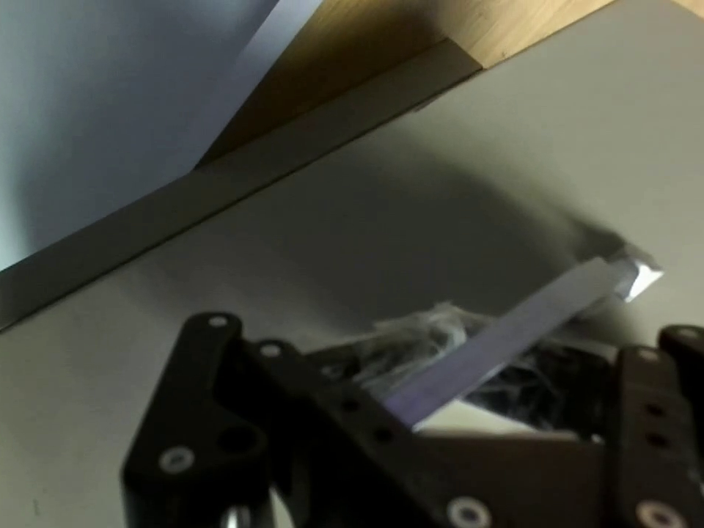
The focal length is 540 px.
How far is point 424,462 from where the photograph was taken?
8.0cm

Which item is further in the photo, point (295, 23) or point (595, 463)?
point (295, 23)

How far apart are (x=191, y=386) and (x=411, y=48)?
321 millimetres

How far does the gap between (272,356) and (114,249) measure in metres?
0.235

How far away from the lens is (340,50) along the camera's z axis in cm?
32.7

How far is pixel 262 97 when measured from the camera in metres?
0.318

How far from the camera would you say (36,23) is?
15.75 inches

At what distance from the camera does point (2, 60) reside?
41.6cm

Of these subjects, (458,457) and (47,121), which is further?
(47,121)

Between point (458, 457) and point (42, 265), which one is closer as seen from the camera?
point (458, 457)

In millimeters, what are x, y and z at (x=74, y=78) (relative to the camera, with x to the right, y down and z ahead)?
(-199, -133, 375)

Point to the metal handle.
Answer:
(510,337)

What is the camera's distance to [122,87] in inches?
13.89

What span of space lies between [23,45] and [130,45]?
123mm

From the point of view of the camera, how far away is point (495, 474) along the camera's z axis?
3.48 inches

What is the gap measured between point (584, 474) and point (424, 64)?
1.077 feet

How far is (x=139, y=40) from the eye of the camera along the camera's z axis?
348mm

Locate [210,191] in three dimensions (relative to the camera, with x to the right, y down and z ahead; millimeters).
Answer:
(-89, -45, 331)
